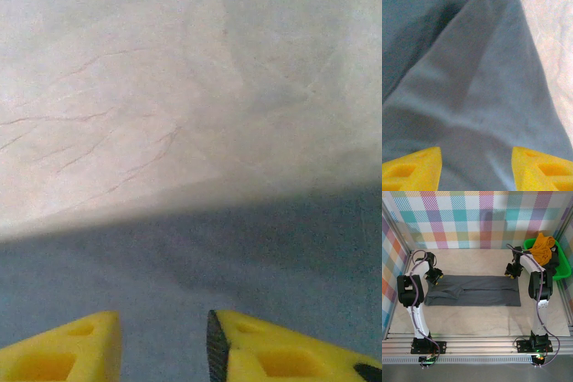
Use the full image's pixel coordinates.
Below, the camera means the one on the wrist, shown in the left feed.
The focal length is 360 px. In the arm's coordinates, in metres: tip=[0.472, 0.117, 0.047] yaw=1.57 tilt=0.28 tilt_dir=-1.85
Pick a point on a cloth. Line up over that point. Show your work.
Cloth: pixel (236, 257)
Going straight down, the gripper lands at: (188, 263)
Gap right in the picture ≈ 0.016 m
Gap up in the picture ≈ 0.005 m
Picture right, in the arm's axes = (cos(yaw), sin(yaw)) = (cos(1.57), sin(1.57)) = (0.001, 1.000)
Picture up, in the arm's axes = (-sin(yaw), cos(yaw)) = (-1.000, 0.001)
Move = gap right × picture right + gap up × picture up = 0.016 × (0.001, 1.000) + 0.005 × (-1.000, 0.001) = (-0.005, 0.016) m
Goal = tip + move = (0.472, 0.117) + (-0.005, 0.016) = (0.467, 0.133) m
Length of the move = √((-0.005)² + 0.016²) = 0.017 m
Lined up already (within 0.02 m)? 0.017 < 0.02, so yes
